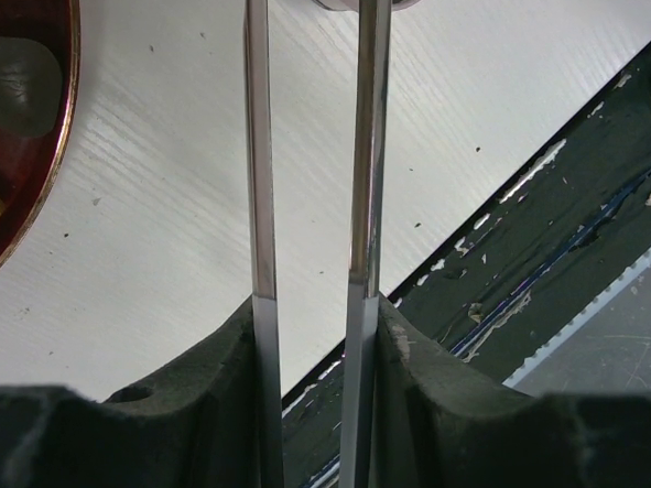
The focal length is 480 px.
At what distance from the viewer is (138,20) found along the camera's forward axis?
0.593 ft

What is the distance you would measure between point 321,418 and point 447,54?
0.22 m

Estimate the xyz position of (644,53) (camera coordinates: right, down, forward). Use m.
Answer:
(0.167, -0.100, 0.246)

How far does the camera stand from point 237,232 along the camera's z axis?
232 millimetres

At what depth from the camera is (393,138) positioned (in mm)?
231

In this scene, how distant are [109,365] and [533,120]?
254 millimetres

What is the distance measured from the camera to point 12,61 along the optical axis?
15.8 cm

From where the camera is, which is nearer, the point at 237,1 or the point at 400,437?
the point at 400,437

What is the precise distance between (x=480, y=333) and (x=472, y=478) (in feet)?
0.86

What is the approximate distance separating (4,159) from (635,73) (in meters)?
0.30

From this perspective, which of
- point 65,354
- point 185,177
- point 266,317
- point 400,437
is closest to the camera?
point 400,437

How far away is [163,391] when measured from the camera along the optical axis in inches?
2.91

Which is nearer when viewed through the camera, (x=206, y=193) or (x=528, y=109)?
(x=206, y=193)

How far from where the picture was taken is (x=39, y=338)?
0.23 meters

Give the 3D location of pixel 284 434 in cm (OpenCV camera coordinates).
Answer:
(-2.6, 12.0, 30.1)

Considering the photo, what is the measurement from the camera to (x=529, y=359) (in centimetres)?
32.5

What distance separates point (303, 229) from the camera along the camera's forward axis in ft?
0.79
